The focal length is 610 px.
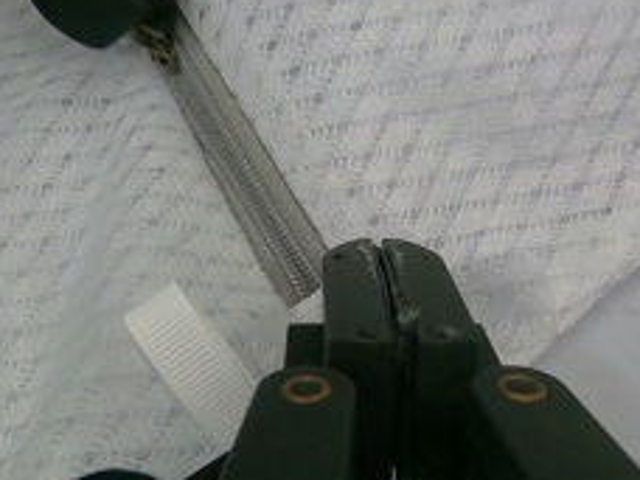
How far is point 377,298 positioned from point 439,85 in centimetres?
6.5

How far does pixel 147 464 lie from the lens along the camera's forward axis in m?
0.092

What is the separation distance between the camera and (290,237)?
4.38 inches

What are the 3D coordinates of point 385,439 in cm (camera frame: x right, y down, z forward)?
(0.8, 2.4, 7.3)

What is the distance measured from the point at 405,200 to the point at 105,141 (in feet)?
0.233

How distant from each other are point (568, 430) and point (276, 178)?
8.2 cm

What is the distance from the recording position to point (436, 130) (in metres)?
0.126

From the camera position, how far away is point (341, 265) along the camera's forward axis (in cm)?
9.0

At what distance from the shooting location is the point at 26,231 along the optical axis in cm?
13.4

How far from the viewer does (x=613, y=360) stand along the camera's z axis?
104mm

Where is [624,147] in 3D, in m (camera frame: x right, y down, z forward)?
(0.060, -0.018, 0.119)

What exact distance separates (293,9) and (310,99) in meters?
0.022

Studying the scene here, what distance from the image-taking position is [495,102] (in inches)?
4.94

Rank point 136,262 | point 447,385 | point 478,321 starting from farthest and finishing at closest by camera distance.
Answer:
point 136,262 > point 478,321 > point 447,385

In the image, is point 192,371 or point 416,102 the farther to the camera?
point 416,102

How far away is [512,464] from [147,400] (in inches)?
2.46

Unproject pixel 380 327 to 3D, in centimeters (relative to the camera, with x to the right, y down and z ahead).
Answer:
(0.8, 1.1, 7.5)

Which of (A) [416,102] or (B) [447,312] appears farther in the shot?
(A) [416,102]

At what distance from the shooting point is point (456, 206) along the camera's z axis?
117 mm

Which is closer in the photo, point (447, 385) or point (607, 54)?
point (447, 385)

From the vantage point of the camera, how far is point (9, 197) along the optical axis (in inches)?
5.45

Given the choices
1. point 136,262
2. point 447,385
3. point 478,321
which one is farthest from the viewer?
point 136,262

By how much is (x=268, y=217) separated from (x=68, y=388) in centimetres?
4.9
